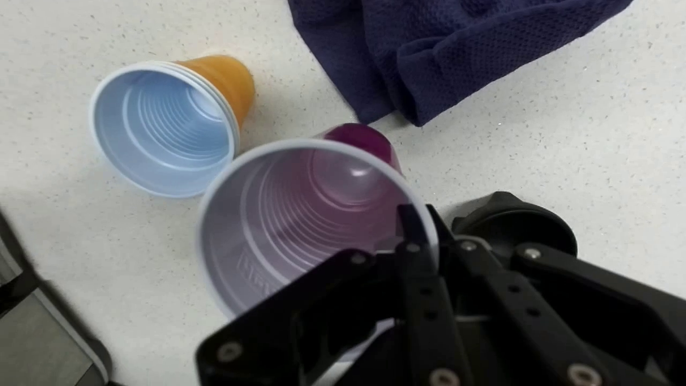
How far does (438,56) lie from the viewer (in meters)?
0.30

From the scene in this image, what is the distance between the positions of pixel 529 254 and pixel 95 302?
56.3cm

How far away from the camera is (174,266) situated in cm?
47.7

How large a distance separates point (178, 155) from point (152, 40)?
13.1cm

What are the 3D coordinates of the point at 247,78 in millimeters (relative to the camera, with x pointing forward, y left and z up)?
(347, 86, 101)

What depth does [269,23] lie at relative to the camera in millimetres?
340

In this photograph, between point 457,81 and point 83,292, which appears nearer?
point 457,81

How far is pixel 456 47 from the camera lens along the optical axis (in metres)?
0.30

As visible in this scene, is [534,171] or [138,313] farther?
[138,313]

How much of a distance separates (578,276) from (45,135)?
18.67 inches

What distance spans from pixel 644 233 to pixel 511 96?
22.8 centimetres

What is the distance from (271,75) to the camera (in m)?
0.36

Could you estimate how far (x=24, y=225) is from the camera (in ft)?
1.48

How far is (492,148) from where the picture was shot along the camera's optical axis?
390 millimetres

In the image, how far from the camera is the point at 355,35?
13.32 inches

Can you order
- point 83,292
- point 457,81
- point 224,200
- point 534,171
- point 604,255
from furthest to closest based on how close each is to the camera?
point 83,292 → point 604,255 → point 534,171 → point 457,81 → point 224,200

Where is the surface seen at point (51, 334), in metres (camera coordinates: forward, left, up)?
(0.476, 0.356, -0.172)

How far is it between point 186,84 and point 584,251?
17.77 inches

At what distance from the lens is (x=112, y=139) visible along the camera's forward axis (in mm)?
267

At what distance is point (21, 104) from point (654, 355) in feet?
1.64

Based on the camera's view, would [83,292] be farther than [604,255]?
Yes

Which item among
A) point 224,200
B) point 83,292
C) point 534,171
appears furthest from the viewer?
point 83,292

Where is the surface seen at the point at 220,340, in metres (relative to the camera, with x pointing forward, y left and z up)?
(0.089, 0.028, -0.033)
